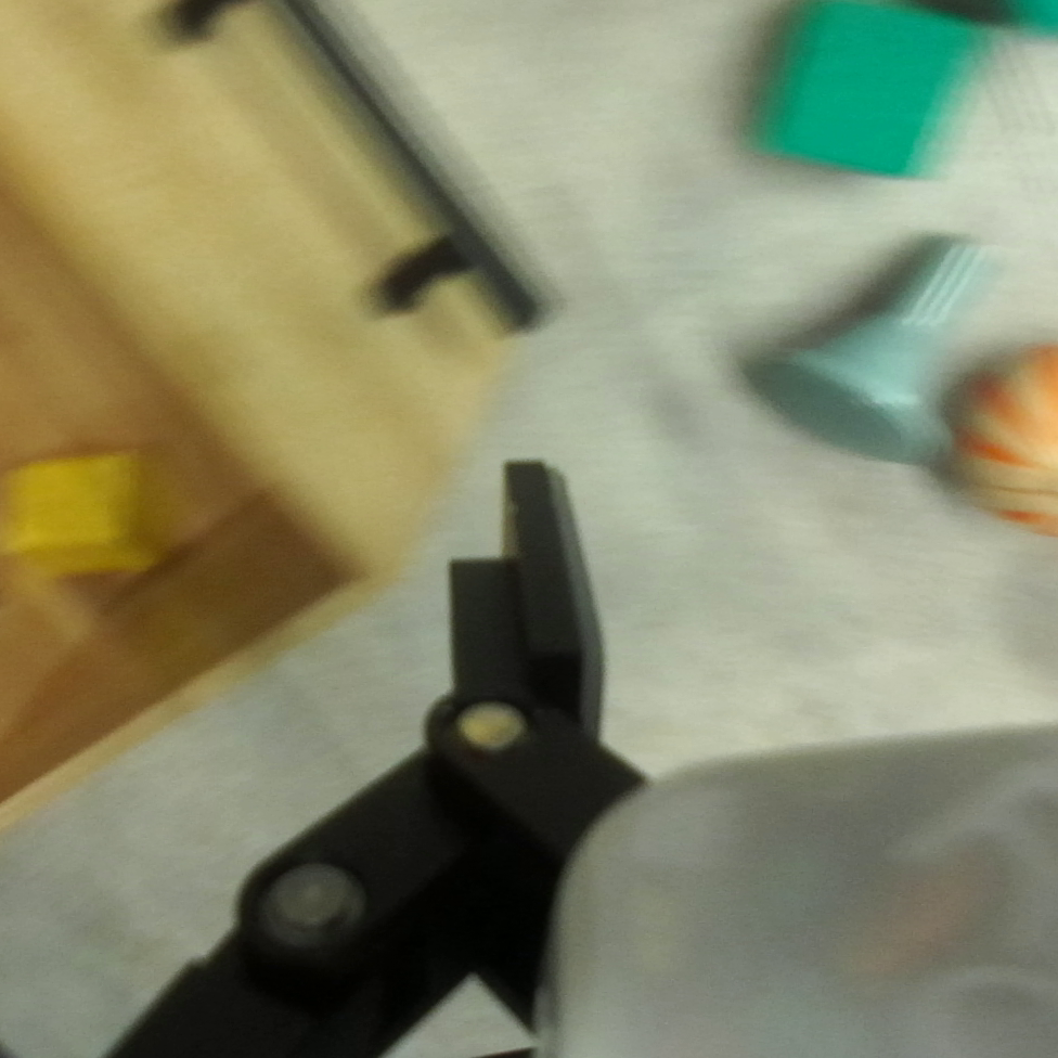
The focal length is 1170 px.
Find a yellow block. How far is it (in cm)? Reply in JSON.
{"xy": [78, 515], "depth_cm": 36.9}
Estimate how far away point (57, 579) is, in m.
0.39
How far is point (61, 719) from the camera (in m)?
0.31
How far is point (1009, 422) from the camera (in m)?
0.30
